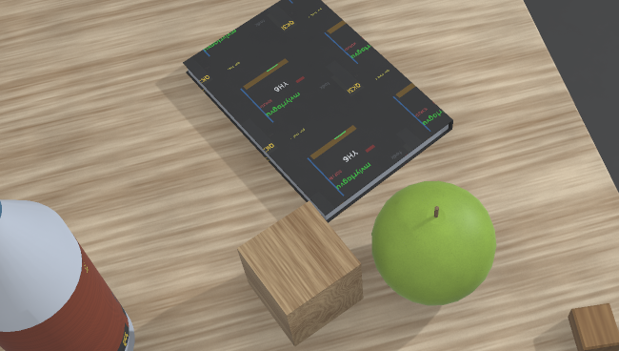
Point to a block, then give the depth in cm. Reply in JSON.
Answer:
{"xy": [594, 330], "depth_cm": 53.9}

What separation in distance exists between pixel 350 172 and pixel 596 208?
17.3 centimetres

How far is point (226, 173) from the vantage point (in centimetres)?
63.7

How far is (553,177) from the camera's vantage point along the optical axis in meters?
0.614

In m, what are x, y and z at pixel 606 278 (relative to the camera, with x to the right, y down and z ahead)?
(0.197, 0.068, 0.573)

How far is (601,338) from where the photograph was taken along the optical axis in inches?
21.12

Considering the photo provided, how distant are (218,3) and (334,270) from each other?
11.41 inches

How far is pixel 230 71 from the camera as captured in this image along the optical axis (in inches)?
26.27

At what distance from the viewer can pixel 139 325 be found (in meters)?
0.582

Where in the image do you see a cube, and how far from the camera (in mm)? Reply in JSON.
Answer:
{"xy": [302, 272], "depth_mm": 532}

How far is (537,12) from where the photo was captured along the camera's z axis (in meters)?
1.753

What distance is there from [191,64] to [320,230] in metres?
0.200

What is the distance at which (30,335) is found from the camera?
1.538 ft

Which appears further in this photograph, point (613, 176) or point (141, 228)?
point (613, 176)

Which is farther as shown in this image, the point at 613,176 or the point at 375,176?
the point at 613,176

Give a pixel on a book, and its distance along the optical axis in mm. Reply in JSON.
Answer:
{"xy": [317, 101], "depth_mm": 647}

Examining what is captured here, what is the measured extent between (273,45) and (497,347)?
285 mm

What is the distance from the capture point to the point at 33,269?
0.441 m

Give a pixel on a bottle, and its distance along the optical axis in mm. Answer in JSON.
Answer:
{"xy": [31, 287], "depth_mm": 442}

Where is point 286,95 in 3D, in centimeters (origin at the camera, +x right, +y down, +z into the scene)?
(-1.7, -5.9, 65.2)
